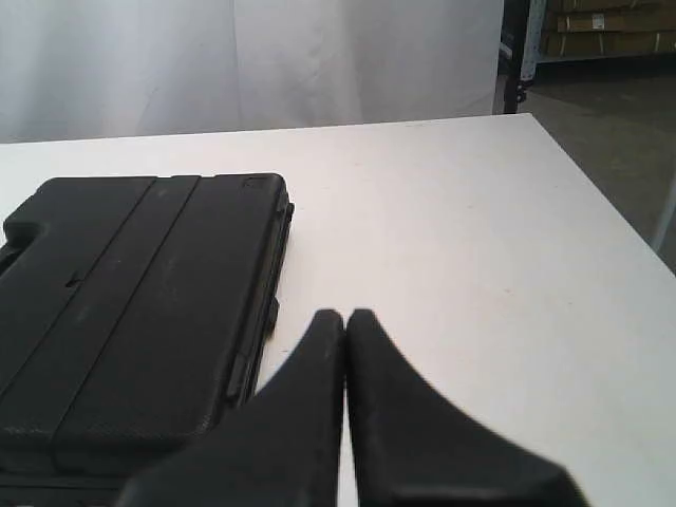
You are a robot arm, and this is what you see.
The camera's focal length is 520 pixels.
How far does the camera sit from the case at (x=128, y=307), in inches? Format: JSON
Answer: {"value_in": 12.3}
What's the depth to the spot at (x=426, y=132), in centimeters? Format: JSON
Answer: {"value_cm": 64.7}
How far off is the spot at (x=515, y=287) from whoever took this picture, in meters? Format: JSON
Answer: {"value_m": 0.402}
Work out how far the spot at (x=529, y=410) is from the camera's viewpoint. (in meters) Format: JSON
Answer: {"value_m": 0.312}
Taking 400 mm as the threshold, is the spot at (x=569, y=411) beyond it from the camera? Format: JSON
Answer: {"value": false}
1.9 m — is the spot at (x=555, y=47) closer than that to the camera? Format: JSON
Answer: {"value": false}
